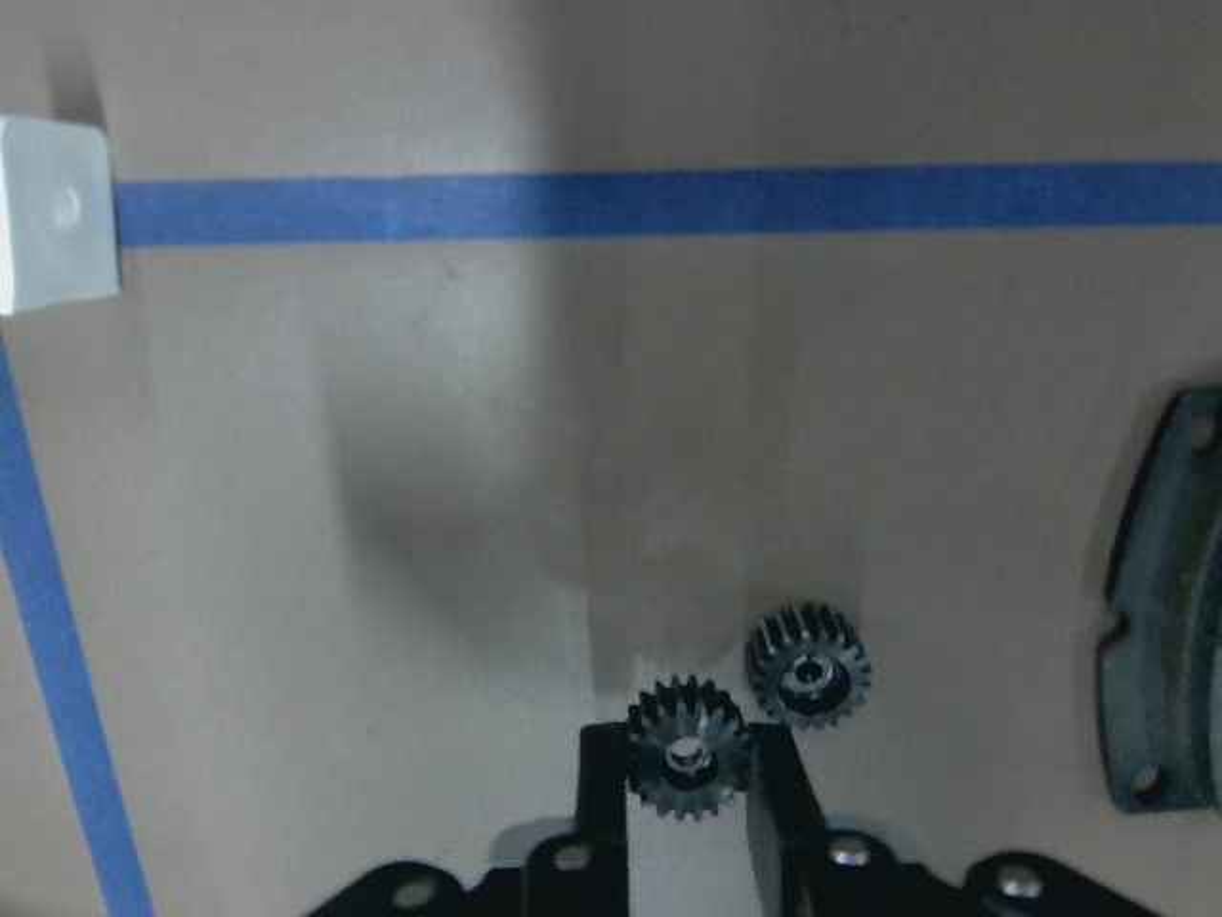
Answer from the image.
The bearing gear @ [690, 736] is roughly 20 mm across.
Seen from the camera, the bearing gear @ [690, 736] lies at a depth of 153 mm.
